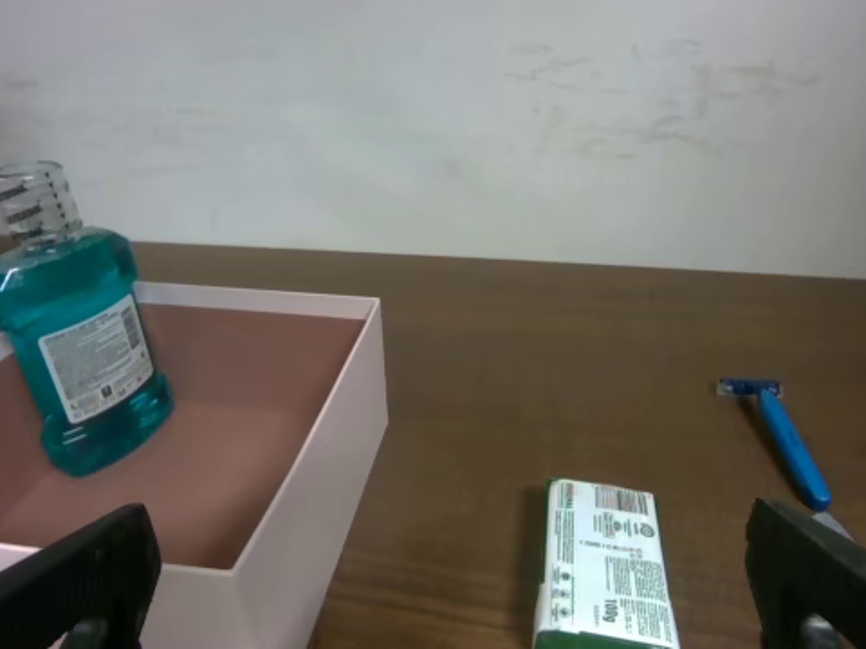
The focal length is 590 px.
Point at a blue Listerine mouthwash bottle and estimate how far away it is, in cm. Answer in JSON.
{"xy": [55, 287], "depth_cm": 30.2}
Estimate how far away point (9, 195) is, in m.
0.295
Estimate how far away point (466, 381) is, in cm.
43.3
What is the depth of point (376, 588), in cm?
28.2
